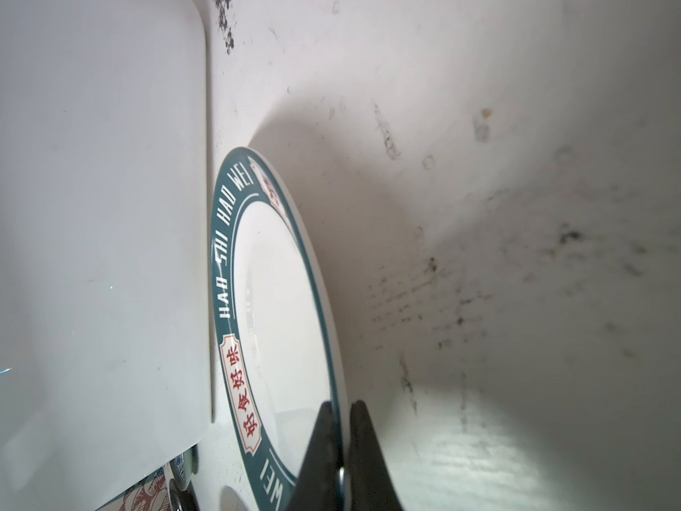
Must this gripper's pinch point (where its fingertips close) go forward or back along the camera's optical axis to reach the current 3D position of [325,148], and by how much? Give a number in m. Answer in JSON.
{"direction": "forward", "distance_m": 0.028}

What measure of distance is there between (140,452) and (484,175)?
0.313m

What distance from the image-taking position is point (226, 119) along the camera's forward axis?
0.648ft

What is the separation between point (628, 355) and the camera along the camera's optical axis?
0.061 m

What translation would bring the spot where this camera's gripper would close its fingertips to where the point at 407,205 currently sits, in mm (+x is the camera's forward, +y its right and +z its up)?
(2, 23, 65)

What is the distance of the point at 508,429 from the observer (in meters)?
0.082

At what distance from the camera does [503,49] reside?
0.071 metres

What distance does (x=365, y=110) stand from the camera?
0.105 meters

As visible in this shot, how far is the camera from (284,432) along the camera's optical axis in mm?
169

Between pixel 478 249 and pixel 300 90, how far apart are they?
10.4cm

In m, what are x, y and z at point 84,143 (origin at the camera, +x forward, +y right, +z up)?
(0.161, -0.143, 0.059)

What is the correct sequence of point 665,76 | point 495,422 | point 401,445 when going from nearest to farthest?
1. point 665,76
2. point 495,422
3. point 401,445

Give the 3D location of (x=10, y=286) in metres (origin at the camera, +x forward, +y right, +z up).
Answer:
(0.154, -0.175, -0.015)

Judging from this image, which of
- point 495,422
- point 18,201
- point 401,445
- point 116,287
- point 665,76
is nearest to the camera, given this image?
point 665,76

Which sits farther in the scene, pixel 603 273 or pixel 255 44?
pixel 255 44

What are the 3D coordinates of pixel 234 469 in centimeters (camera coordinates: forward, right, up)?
(27.7, -10.1, -19.1)

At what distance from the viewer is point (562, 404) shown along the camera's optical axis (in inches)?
2.81

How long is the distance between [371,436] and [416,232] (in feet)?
0.191

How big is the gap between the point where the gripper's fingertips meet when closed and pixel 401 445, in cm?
3.7

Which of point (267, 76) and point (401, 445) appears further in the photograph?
point (267, 76)

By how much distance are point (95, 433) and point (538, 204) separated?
29.5 cm

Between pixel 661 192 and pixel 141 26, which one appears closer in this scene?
pixel 661 192

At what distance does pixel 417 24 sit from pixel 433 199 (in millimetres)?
50

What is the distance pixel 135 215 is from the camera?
190 millimetres

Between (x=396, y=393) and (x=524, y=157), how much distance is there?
8.8 cm

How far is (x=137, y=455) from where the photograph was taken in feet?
0.784

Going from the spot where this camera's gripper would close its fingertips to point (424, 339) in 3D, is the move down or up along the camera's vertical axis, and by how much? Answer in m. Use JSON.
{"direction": "up", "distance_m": 0.022}
